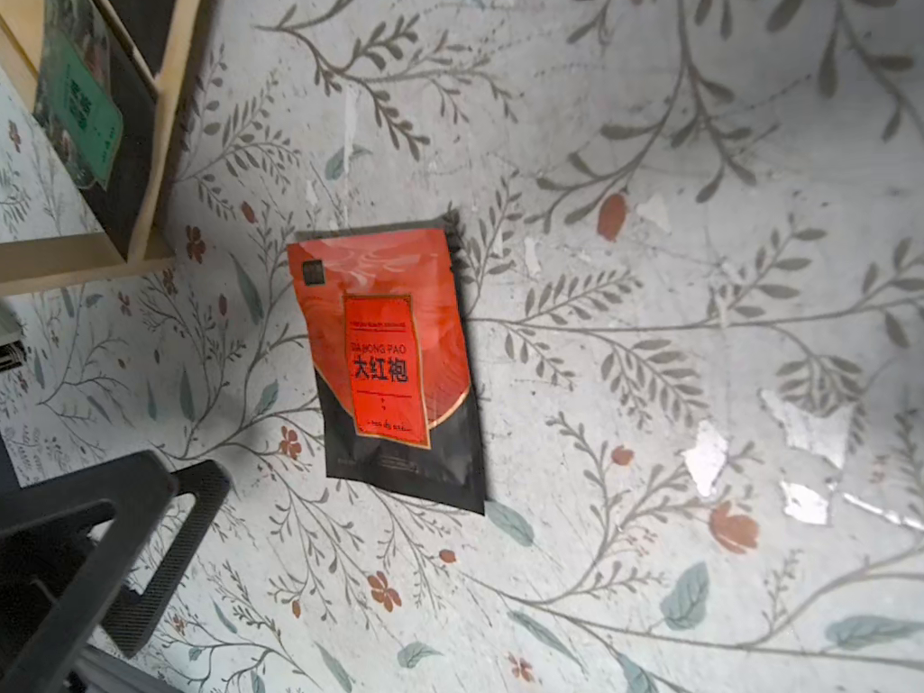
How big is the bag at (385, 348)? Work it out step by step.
Physical span ≈ 9.1 cm
Endpoints: (364, 230), (412, 496)
Span in pixels = sqrt((412 - 364)^2 + (496 - 230)^2) = 270 px
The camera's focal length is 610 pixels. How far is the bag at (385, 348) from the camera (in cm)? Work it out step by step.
Distance from the camera = focal length * physical span / span in pixels = 610 * 9.1 / 270 = 20.6 cm
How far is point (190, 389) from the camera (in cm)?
32.0
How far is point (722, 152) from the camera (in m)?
0.14
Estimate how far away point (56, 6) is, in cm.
24.8
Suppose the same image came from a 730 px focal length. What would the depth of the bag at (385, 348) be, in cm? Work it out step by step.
Distance from the camera = focal length * physical span / span in pixels = 730 * 9.1 / 270 = 24.6 cm
